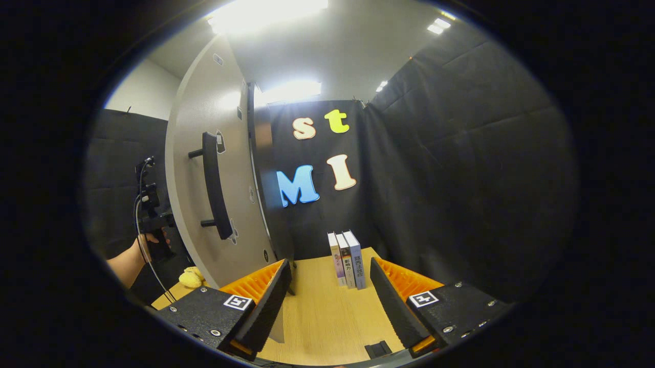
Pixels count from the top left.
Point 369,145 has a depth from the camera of 113.6cm.
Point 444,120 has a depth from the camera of 55.4cm.
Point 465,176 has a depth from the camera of 52.0cm.
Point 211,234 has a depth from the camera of 16.4cm.
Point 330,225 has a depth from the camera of 106.9cm.
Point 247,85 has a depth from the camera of 41.7cm.
